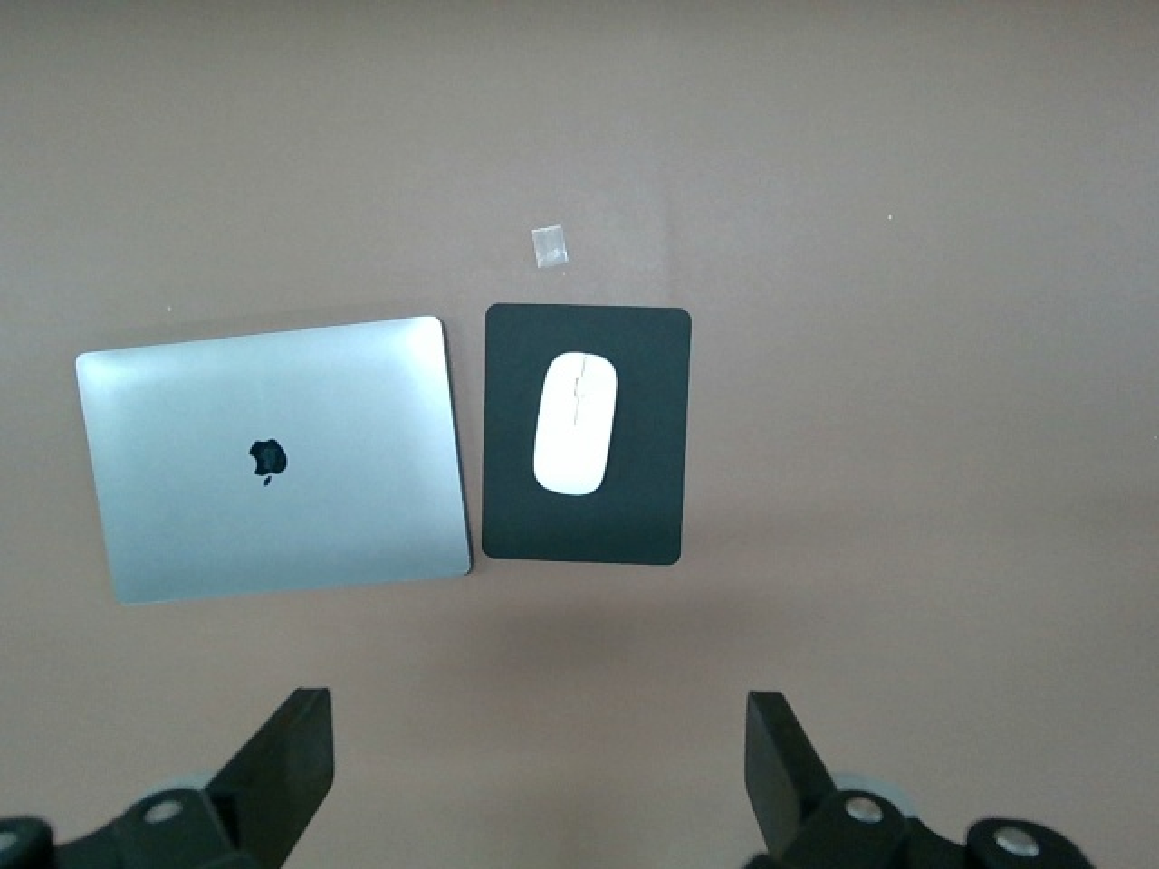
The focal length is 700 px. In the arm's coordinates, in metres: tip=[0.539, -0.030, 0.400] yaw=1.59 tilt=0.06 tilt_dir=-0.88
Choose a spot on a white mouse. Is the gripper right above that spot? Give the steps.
White mouse: pixel (576, 406)
Going straight down, the gripper lands at: (597, 459)
Error right in the picture ~ -0.014 m
Error up in the picture ~ 0.041 m
Picture right, in the arm's axes = (cos(yaw), sin(yaw)) = (cos(1.59), sin(1.59)) = (-0.019, 1.000)
Picture up, in the arm's axes = (-sin(yaw), cos(yaw)) = (-1.000, -0.019)
Move = error right * picture right + error up * picture up = -0.014 * (-0.019, 1.000) + 0.041 * (-1.000, -0.019) = (-0.041, -0.015) m
Target = tip + move = (0.539, -0.030) + (-0.041, -0.015) = (0.498, -0.045) m
Distance to move = sqrt((-0.041)**2 + (-0.015)**2) = 0.044 m
Lined up (within 0.02 m)? 0.044 >= 0.02, so no
